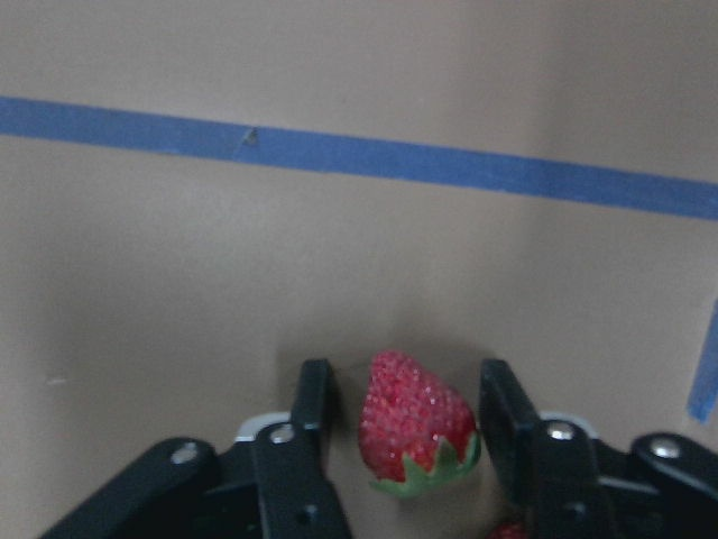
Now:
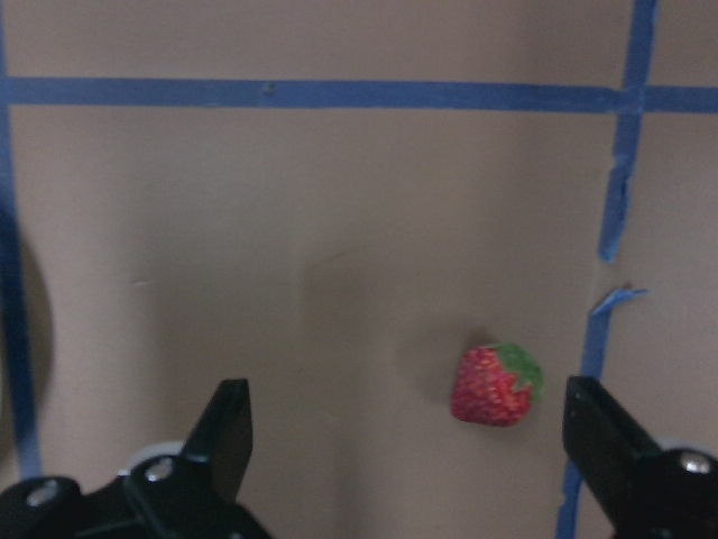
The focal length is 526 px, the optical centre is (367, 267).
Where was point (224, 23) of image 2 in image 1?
[199, 41]
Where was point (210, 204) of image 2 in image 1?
[154, 286]
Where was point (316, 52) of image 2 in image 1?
[323, 94]
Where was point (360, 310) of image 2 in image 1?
[347, 448]
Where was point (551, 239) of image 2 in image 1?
[623, 383]
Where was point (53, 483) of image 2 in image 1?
on the gripper
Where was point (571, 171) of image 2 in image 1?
[663, 293]
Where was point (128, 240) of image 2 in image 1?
[39, 321]
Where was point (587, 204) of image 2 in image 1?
[679, 341]
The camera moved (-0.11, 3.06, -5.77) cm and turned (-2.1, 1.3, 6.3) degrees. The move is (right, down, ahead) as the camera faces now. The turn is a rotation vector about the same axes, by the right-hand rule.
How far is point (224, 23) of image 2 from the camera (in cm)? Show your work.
In image 1: (199, 41)
Lens distortion: small
Without the rotation = (199, 41) rotated by (2.1, -1.3, -6.3) degrees = (157, 37)
Disparity in x = 157 − 224 = -67 px
Pixels from centre = 157 − 367 = -210 px
Depth = (focal length × move right − pixels from centre × move ahead) ÷ disparity = (526 × (-0.11) − (-210) × (-5.77)) ÷ (-67) = (-57.86 − 1211.7) ÷ (-67) = -1269.56 ÷ (-67) = 18.9 cm
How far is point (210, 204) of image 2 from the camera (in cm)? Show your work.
In image 1: (154, 286)
Lens distortion: small
Without the rotation = (154, 286) rotated by (2.1, -1.3, -6.3) degrees = (143, 291)
Disparity in y = 291 − 204 = 87 px
Pixels from centre = 291 − 267 = 24 px
Depth = (focal length × move down − pixels from centre × move ahead) ÷ disparity = (526 × 3.06 − 24 × (-5.77)) ÷ 87 = (1609.56 − (-138.48)) ÷ 87 = 1748.04 ÷ 87 = 20.1 cm
